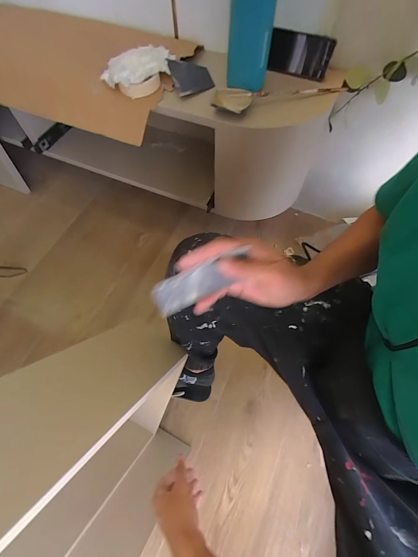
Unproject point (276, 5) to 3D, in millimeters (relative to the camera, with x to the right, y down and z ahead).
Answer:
(137, -554, 536)

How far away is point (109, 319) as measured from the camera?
881mm

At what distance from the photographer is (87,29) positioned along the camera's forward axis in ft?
2.184

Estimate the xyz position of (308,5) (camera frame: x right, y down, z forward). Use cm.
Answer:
(22.0, -60.9, 58.9)

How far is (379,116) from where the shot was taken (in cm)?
68.3

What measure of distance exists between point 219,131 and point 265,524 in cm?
92.1

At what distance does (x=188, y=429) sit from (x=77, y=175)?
0.983 metres

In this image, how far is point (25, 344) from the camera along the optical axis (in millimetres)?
851

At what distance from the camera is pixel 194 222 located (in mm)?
1042

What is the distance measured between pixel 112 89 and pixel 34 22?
34.5 centimetres

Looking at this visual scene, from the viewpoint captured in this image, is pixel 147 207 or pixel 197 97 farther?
pixel 147 207

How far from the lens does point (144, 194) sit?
3.472 feet

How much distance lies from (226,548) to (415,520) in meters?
0.482

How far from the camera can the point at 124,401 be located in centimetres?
50.1

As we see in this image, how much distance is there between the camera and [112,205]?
1113mm

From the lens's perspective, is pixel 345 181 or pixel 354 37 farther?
pixel 345 181

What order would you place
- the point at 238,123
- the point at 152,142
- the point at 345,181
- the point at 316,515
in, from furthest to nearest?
the point at 152,142 > the point at 345,181 > the point at 316,515 > the point at 238,123

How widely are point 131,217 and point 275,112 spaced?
76.5 centimetres

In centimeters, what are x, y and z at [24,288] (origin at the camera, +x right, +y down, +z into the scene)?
(-64.1, 3.6, 91.8)

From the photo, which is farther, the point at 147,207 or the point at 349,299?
the point at 147,207

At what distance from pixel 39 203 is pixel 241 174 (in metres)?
0.917

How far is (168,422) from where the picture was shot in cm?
73.6

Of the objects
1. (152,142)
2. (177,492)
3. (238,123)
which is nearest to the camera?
(177,492)
